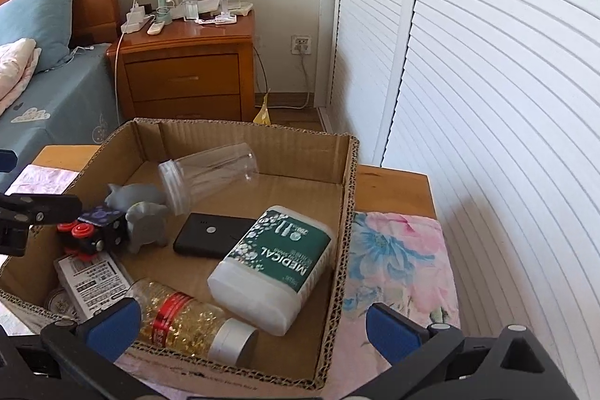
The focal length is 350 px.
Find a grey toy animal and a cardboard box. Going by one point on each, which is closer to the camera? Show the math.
Grey toy animal: at (145, 216), depth ≈ 28.0 cm
Cardboard box: at (307, 170), depth ≈ 36.7 cm
Comparison: 28.0 < 36.7
Closer: grey toy animal
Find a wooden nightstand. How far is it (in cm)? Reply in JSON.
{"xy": [192, 70], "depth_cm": 103.5}
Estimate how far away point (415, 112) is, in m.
0.580
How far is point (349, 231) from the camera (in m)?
0.239
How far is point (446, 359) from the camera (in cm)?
7.0
